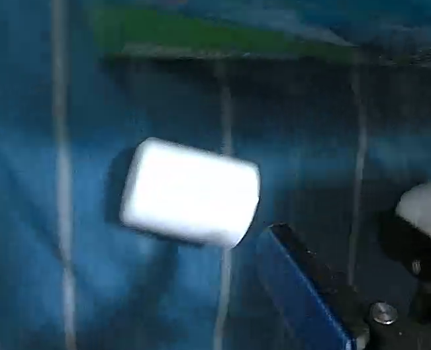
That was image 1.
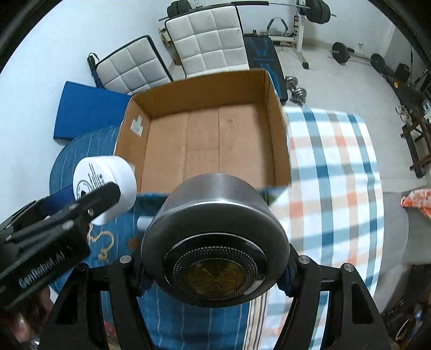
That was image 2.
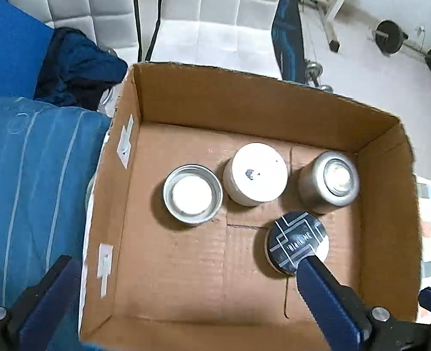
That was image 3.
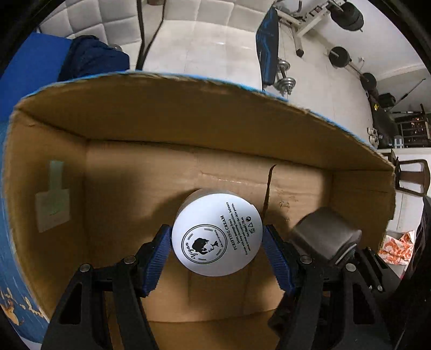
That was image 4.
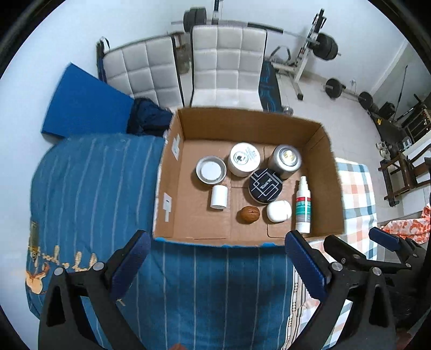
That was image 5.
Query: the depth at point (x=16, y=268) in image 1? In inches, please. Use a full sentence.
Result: Looking through the camera, point (x=16, y=268) in image 1 is about 5.7 inches away.
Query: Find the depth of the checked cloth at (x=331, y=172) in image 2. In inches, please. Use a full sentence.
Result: Measured from the camera, the checked cloth at (x=331, y=172) in image 2 is 11.7 inches away.
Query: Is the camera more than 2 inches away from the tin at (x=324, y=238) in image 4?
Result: yes
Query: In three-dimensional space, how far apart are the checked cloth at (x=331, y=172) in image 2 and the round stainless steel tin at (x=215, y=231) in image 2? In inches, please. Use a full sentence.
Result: The Euclidean distance from the checked cloth at (x=331, y=172) in image 2 to the round stainless steel tin at (x=215, y=231) in image 2 measures 13.7 inches.
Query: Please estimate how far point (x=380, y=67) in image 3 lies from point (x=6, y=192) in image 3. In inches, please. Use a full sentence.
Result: In the real scene, point (x=380, y=67) in image 3 and point (x=6, y=192) in image 3 are separated by 85.5 inches, point to point.
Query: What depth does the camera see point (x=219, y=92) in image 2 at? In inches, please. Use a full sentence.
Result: The distance from the camera to point (x=219, y=92) in image 2 is 13.6 inches.
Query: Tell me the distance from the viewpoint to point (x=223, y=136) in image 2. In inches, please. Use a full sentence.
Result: The camera is separated from point (x=223, y=136) in image 2 by 14.5 inches.
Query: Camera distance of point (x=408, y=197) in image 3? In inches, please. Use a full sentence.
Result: The estimated depth of point (x=408, y=197) in image 3 from the camera is 9.9 inches.
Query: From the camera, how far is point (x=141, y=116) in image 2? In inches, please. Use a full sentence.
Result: The distance between the lens and point (x=141, y=116) in image 2 is 14.9 inches.
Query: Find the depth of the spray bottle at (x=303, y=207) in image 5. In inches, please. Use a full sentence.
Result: The scene depth at the spray bottle at (x=303, y=207) in image 5 is 12.4 inches.
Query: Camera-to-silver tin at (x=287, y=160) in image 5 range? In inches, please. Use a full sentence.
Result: In camera coordinates, the silver tin at (x=287, y=160) in image 5 has a depth of 12.7 inches.
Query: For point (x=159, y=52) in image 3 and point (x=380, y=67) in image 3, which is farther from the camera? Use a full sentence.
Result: Given point (x=159, y=52) in image 3 and point (x=380, y=67) in image 3, the farther one from the lens is point (x=380, y=67) in image 3.
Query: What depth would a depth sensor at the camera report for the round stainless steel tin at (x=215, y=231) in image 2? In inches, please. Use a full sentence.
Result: The distance between the lens and the round stainless steel tin at (x=215, y=231) in image 2 is 2.7 inches.
